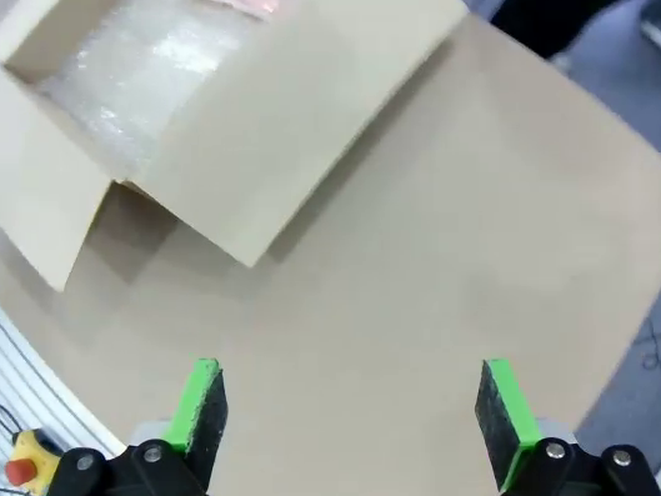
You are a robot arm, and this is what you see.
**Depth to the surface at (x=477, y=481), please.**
37.8 centimetres.

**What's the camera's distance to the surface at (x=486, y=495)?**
37.5 centimetres.

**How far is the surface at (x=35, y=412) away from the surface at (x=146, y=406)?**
33.3 centimetres.

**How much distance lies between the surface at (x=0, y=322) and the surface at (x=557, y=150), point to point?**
82.5 centimetres.

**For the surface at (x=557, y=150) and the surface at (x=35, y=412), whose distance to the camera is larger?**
The surface at (x=35, y=412).

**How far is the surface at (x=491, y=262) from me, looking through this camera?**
40.8 centimetres.

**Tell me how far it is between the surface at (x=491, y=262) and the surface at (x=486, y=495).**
22.9 centimetres.

